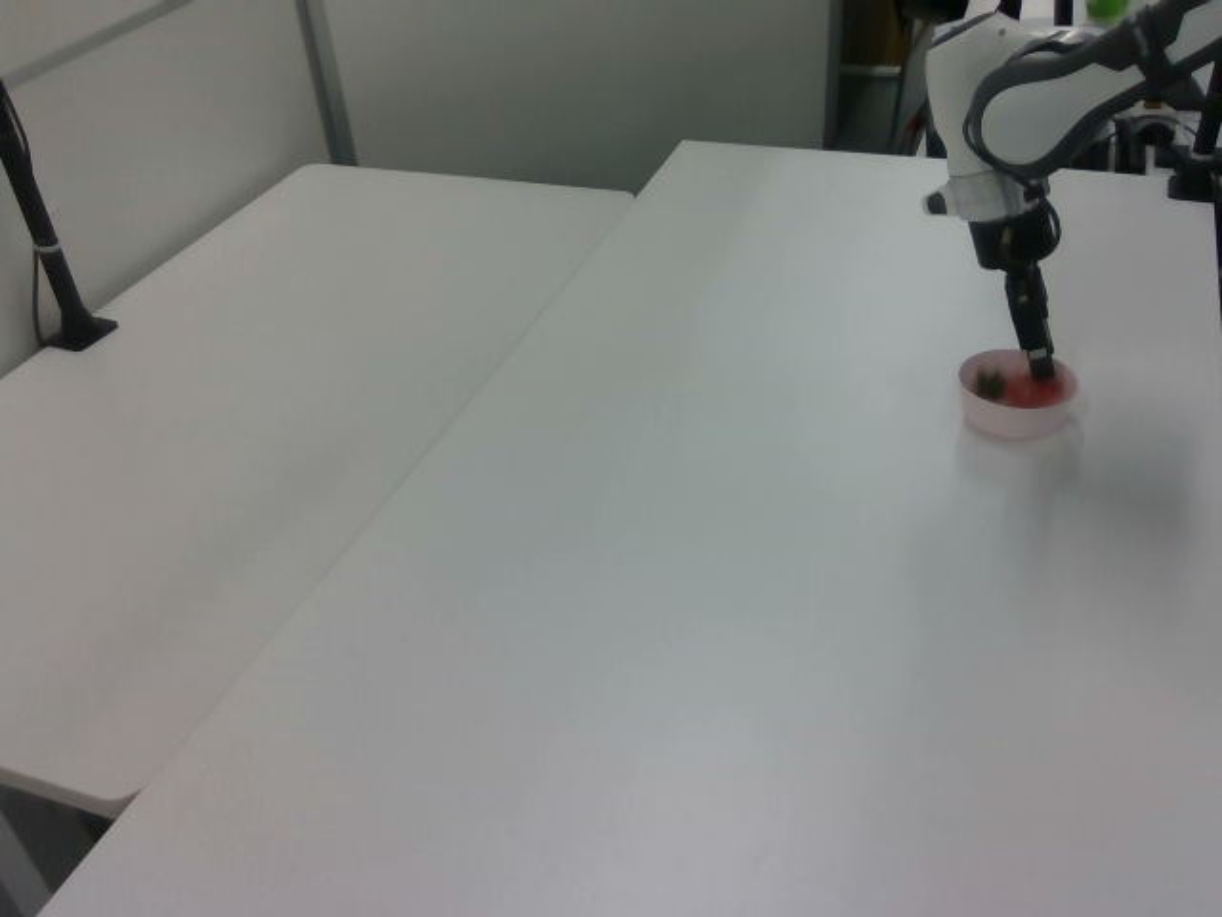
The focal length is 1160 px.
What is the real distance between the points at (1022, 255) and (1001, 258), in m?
0.020
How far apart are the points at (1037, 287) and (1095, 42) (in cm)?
28.5
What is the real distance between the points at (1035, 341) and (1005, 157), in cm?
22.8
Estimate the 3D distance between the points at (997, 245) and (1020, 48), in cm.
18.4
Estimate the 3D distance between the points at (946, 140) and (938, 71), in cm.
6.7
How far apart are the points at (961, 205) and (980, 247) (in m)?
0.047
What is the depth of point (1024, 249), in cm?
113.4
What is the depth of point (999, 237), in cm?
113.6
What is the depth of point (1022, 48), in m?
1.053
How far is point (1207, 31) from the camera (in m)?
0.879
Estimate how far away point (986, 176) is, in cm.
110.6
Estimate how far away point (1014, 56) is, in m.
1.059
